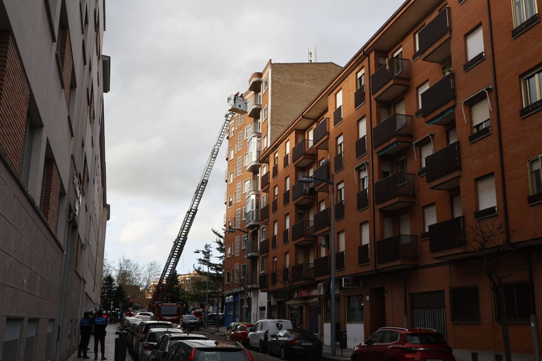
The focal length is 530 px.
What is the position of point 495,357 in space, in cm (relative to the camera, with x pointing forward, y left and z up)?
(1819, -774, -610)

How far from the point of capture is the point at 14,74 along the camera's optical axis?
7391 millimetres

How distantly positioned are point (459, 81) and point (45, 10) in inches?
648

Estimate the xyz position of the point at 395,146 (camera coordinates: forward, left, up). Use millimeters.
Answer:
(25672, -6074, 1641)

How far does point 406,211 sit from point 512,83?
9096 millimetres

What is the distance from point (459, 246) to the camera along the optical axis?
19.4 meters

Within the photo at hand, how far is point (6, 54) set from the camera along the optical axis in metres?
6.93

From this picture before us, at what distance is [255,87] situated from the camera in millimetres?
56625

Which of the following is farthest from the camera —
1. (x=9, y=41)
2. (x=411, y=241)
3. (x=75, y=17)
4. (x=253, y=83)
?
(x=253, y=83)

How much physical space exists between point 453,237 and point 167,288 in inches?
1748

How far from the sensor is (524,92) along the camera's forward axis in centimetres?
1762

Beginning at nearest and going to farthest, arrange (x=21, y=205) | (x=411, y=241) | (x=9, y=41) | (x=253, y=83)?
(x=9, y=41) → (x=21, y=205) → (x=411, y=241) → (x=253, y=83)

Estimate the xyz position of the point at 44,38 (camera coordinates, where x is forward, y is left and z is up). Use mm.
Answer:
(9484, 4066, 2556)

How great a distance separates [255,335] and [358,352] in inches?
486

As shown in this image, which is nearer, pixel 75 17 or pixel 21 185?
pixel 21 185

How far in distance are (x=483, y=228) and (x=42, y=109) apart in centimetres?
1504

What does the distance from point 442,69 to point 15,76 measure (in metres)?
19.8

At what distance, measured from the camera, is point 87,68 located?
1905 centimetres

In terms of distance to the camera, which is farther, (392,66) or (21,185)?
(392,66)

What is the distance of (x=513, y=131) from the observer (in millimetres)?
17844

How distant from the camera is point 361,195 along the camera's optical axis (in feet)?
94.5

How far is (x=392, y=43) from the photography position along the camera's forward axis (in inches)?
1106
